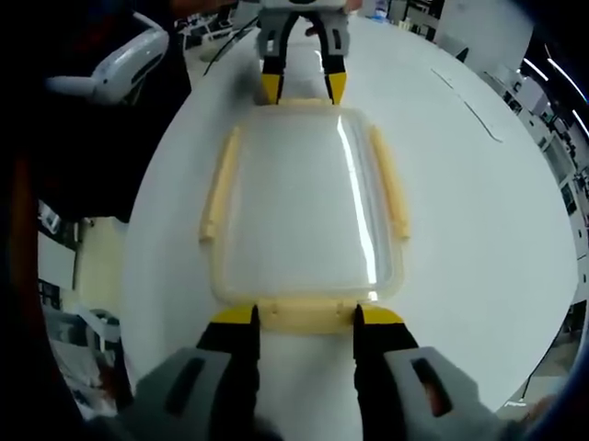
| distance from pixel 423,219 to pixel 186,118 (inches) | 12.7 |
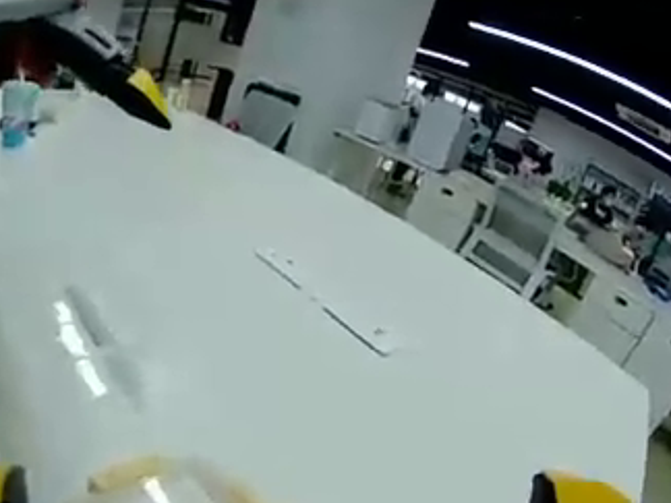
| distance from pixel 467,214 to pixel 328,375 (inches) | 85.4 |
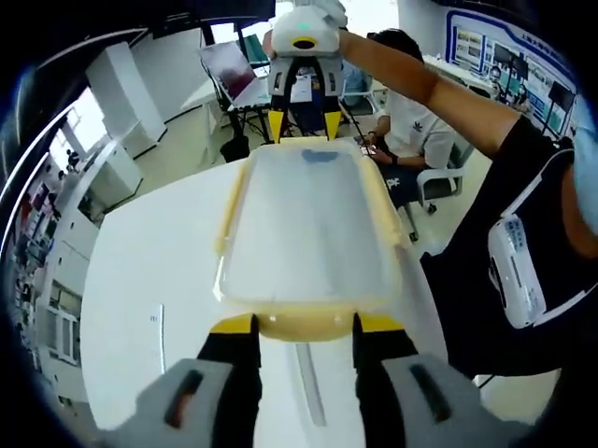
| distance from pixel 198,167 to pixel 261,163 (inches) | 84.8 |
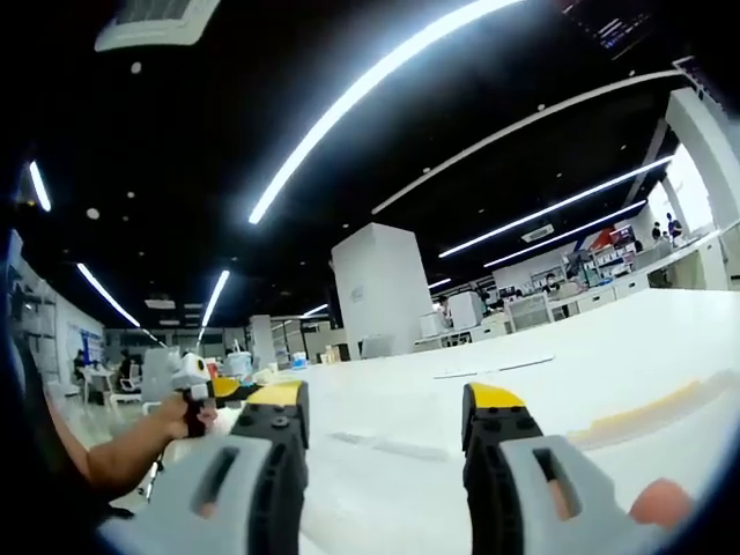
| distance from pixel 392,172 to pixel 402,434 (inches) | 116.5 |
